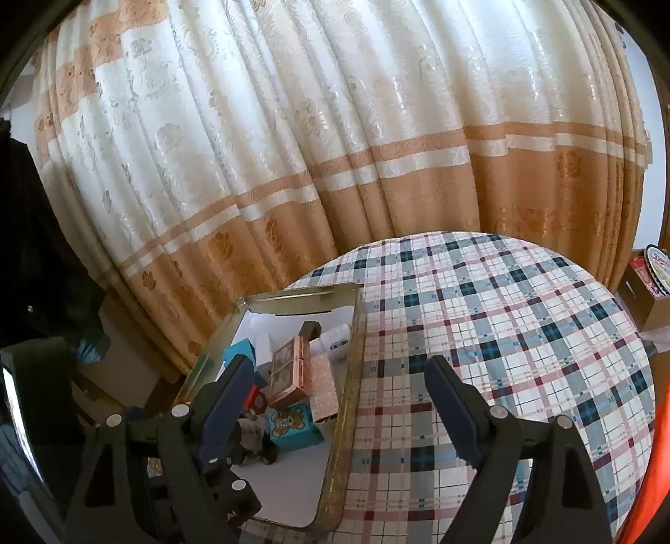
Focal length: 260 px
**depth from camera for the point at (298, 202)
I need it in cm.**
55 cm

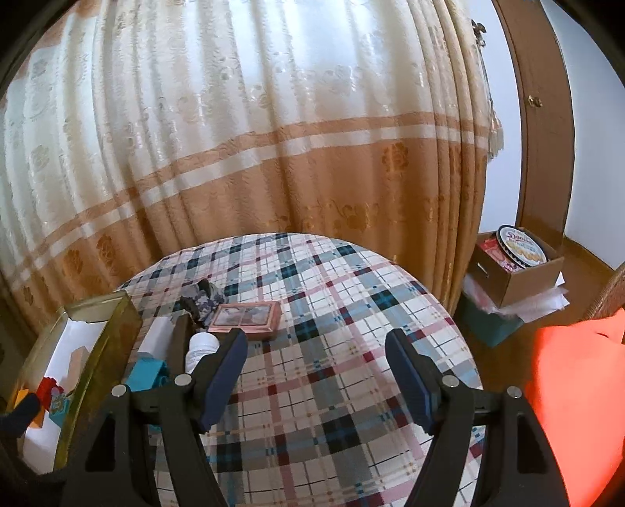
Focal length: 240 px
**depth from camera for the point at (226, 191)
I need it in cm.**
44 cm

